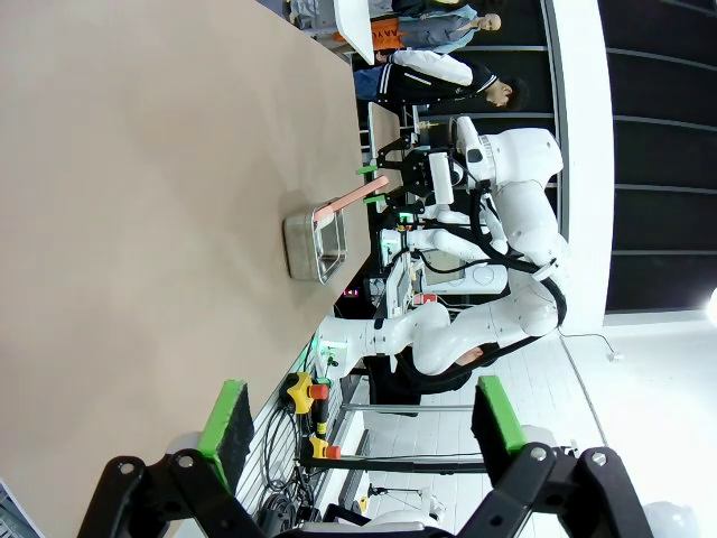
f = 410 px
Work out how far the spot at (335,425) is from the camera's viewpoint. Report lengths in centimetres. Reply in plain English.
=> From the look of it, the spot at (335,425) is 135.4 centimetres from the camera.
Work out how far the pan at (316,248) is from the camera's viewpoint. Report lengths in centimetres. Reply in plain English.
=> From the look of it, the pan at (316,248) is 62.7 centimetres from the camera.
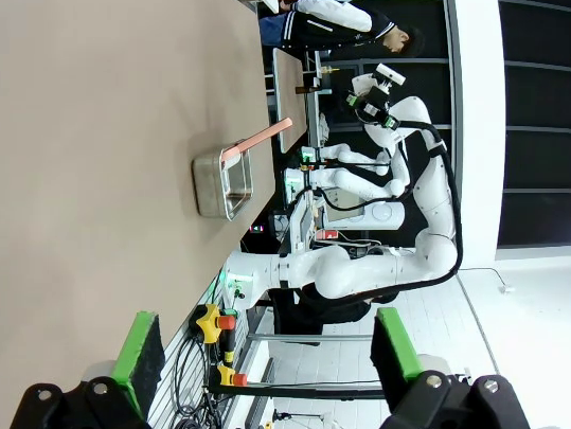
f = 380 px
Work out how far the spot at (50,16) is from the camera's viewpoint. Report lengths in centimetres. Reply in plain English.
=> From the look of it, the spot at (50,16) is 28.8 centimetres from the camera.
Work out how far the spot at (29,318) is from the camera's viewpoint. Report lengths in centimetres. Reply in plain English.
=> From the look of it, the spot at (29,318) is 27.0 centimetres from the camera.
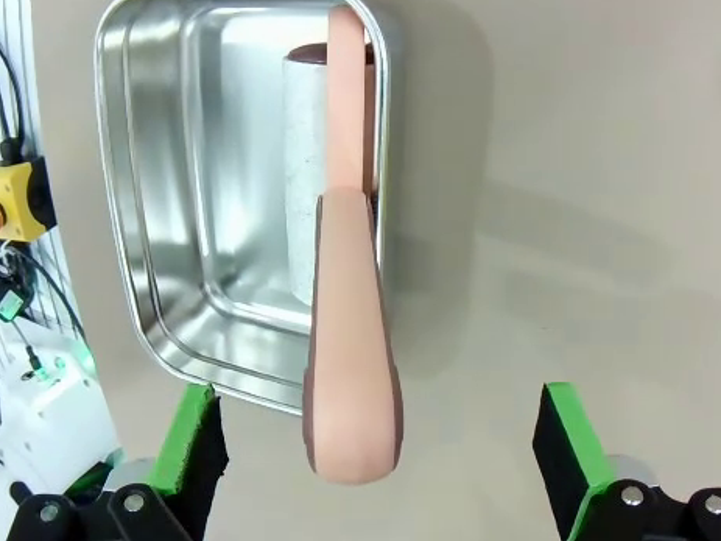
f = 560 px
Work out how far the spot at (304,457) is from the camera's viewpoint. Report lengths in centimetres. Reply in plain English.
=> From the look of it, the spot at (304,457) is 35.5 centimetres from the camera.
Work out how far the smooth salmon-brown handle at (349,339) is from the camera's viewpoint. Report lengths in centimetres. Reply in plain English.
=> From the look of it, the smooth salmon-brown handle at (349,339) is 11.3 centimetres from the camera.
